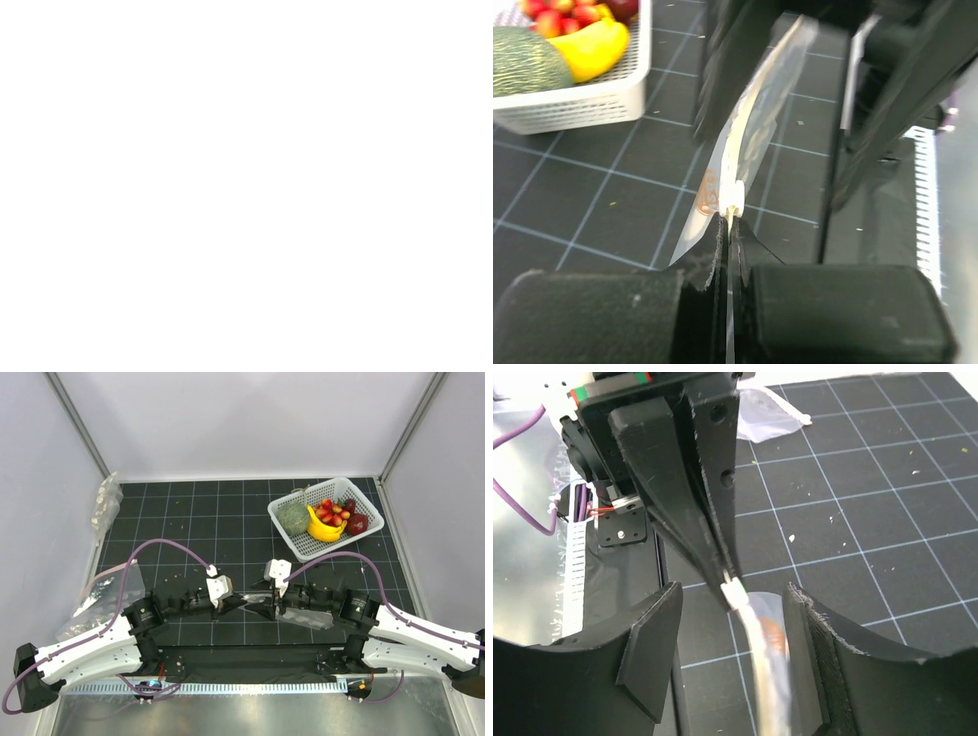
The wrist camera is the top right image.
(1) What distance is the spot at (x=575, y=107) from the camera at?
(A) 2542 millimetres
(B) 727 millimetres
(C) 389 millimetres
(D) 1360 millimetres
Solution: C
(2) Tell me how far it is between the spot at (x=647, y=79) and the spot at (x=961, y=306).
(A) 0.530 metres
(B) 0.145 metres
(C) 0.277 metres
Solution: A
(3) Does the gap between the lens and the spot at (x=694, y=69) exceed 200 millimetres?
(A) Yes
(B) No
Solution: A
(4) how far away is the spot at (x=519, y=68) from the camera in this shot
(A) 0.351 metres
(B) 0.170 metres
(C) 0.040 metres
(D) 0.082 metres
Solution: A
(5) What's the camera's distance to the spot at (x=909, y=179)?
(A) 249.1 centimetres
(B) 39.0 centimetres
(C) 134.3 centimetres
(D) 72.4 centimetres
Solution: B
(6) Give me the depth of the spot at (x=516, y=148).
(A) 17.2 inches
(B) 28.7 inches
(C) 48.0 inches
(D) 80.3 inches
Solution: A
